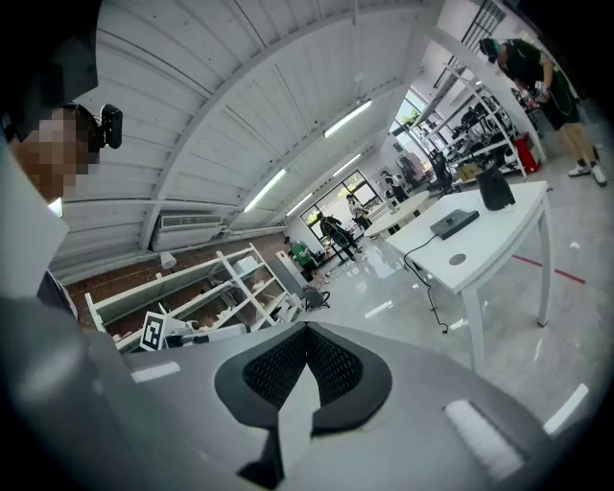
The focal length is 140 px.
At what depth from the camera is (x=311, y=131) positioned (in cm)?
238.5

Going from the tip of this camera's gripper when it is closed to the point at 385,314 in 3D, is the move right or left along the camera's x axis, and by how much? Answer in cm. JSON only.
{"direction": "right", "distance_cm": 84.2}

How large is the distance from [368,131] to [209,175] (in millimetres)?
4603

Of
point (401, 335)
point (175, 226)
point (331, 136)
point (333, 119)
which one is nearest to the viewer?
point (401, 335)

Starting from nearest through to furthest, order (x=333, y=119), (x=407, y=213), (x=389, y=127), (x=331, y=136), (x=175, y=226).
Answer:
(x=407, y=213) < (x=175, y=226) < (x=333, y=119) < (x=331, y=136) < (x=389, y=127)

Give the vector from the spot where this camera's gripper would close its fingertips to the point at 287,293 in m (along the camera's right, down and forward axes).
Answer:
(-0.474, 0.978, 3.134)

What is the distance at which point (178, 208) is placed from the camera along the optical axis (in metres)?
1.771

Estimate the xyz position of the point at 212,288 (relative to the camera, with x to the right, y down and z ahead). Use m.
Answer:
(-1.758, 0.715, 2.333)

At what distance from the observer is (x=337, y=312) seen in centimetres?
216.6

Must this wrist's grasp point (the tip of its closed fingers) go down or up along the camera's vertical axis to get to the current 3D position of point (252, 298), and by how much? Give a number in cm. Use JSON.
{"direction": "down", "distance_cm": 76.7}

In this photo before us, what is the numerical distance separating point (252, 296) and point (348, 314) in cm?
154.2

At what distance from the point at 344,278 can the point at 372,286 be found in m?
1.176

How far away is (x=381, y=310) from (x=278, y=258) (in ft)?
9.934

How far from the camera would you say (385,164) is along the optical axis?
4.875m

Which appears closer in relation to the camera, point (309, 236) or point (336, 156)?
point (336, 156)

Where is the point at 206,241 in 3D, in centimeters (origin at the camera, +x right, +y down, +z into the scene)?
(-214.6, -17.4, 269.7)

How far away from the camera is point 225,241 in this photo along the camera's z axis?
324.4 centimetres

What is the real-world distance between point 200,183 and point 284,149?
1.606m

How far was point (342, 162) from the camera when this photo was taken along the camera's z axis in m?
4.451

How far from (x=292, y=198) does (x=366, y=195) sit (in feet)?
9.270

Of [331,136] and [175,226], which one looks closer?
[175,226]

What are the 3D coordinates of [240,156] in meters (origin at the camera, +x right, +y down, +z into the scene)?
(-1.051, -1.437, 1.898)

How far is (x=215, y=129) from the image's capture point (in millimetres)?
1238

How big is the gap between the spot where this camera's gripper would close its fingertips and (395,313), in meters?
1.604

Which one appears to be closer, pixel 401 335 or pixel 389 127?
pixel 401 335

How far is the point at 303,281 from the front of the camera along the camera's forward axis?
14.063ft

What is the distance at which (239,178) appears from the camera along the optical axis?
232.1 centimetres
